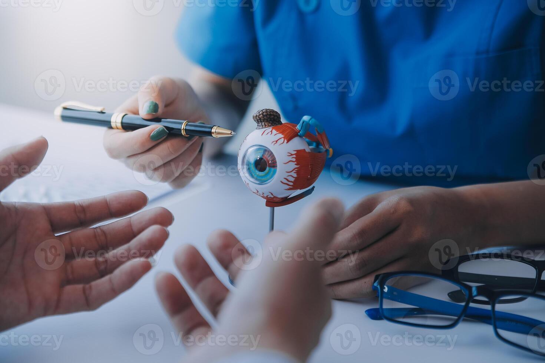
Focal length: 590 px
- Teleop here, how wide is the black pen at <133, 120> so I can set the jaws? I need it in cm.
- 1.2 cm
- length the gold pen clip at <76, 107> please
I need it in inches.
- 1.6 in
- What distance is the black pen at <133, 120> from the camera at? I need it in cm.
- 45.2 cm
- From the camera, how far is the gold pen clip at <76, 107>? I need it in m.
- 0.476 m
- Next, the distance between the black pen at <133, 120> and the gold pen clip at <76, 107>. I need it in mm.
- 58 mm
